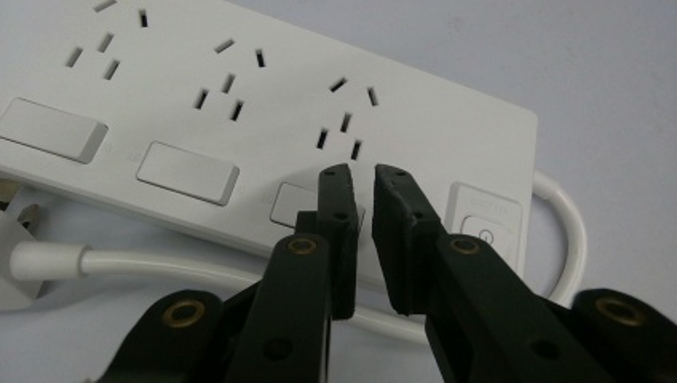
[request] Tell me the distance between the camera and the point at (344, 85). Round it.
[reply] 0.13 m.
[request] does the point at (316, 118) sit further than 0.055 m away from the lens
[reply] Yes.
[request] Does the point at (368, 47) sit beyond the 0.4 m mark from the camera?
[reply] No.
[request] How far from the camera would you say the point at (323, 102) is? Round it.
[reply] Maybe 0.13 m.
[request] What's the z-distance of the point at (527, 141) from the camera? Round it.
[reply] That's 0.14 m.
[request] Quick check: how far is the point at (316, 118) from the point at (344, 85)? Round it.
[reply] My estimate is 0.02 m.
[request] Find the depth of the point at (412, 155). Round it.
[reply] The camera is 0.13 m from the point at (412, 155).
